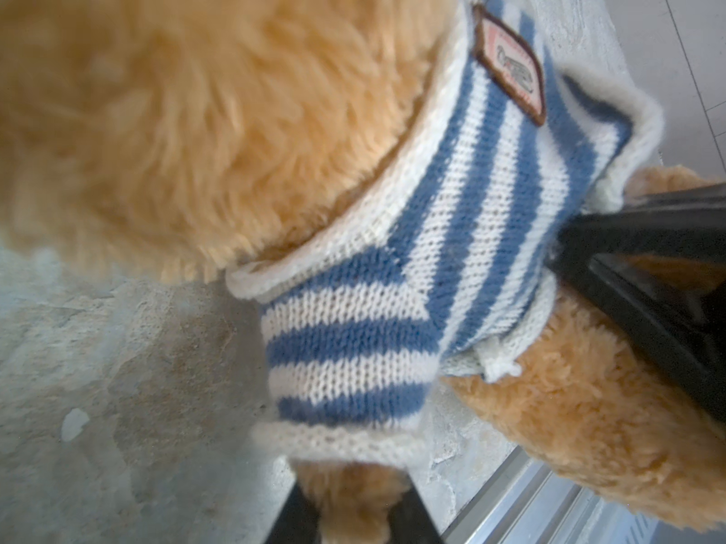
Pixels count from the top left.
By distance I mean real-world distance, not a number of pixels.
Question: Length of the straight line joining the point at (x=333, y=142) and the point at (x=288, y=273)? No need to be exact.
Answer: ~3 centimeters.

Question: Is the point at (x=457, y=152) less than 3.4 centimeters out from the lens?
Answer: No.

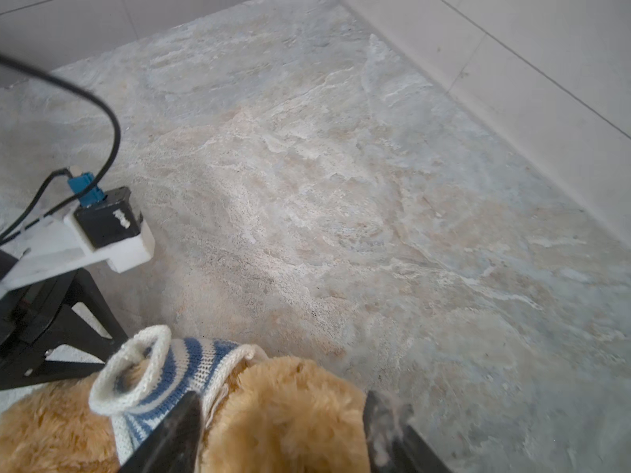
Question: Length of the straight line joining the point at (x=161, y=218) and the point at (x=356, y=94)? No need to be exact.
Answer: ~35 centimeters.

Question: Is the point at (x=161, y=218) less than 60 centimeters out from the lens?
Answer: Yes.

